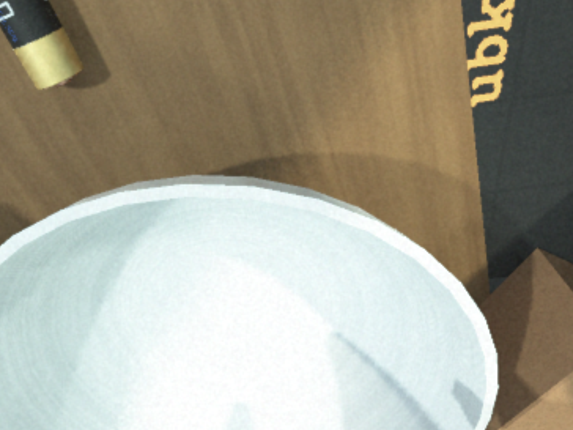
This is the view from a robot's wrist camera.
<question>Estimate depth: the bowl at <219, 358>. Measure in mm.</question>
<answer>202 millimeters</answer>
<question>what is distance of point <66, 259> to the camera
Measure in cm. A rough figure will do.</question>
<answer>15 centimeters</answer>
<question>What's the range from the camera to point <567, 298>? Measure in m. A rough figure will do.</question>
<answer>0.16 meters</answer>
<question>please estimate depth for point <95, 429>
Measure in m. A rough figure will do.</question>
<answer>0.18 meters</answer>
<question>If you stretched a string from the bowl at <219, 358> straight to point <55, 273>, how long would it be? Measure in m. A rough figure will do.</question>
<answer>0.08 meters</answer>
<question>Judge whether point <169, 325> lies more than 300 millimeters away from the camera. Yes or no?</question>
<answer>No</answer>
